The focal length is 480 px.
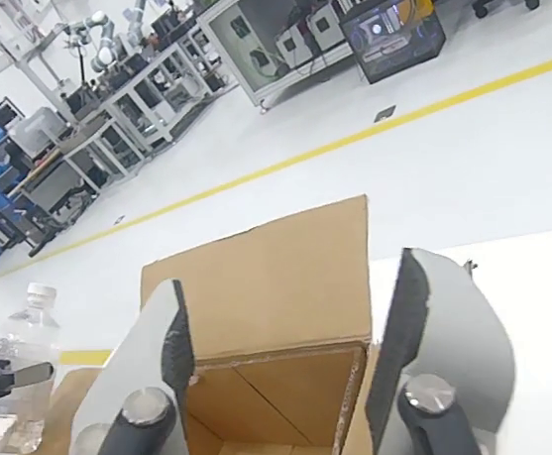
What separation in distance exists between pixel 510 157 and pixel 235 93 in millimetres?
3879

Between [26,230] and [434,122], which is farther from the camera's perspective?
[26,230]

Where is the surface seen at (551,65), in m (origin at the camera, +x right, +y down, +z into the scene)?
(1.134, -0.673, 1.978)

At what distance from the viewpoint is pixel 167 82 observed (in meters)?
5.457

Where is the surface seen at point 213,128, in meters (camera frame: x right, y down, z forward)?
(-0.602, -0.919, 4.641)

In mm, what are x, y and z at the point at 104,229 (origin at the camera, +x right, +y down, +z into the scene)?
(-1549, 22, 4345)

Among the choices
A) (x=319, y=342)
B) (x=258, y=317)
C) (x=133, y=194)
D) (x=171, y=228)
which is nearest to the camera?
(x=319, y=342)

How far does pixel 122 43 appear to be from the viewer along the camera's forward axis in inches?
205.03

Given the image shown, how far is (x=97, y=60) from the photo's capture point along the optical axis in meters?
5.095

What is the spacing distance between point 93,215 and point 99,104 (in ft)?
3.778

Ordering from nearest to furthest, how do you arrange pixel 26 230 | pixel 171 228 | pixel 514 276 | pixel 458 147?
pixel 514 276 < pixel 458 147 < pixel 171 228 < pixel 26 230

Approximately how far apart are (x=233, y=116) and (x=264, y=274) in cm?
427.5

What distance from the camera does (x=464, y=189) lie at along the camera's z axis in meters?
1.708

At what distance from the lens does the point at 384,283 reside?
0.631 metres

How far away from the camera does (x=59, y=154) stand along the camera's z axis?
17.574 ft

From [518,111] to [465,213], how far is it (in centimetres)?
56.9

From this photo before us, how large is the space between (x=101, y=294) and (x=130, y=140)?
8.322ft

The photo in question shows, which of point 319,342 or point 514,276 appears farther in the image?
point 514,276

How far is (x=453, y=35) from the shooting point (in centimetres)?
283.5

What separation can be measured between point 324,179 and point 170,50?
3539mm

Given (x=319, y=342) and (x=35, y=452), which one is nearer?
(x=319, y=342)

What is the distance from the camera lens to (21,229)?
5.517 m

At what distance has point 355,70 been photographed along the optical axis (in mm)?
3430
